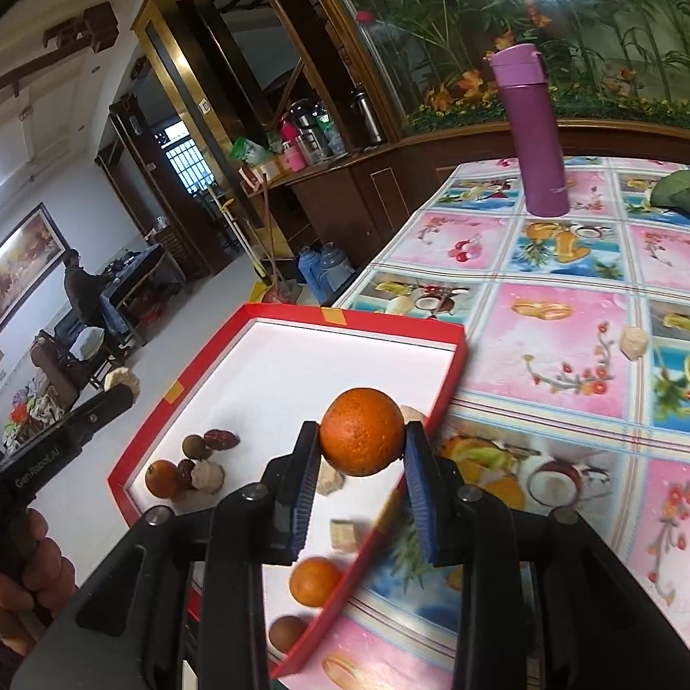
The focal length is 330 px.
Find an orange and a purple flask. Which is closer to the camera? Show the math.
Orange: pixel (362, 430), depth ≈ 10.7 cm
Purple flask: pixel (529, 147), depth ≈ 29.0 cm
Comparison: 10.7 < 29.0
Closer to the camera: orange
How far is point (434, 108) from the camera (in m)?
1.053
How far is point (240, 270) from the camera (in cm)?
309.5
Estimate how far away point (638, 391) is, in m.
0.157
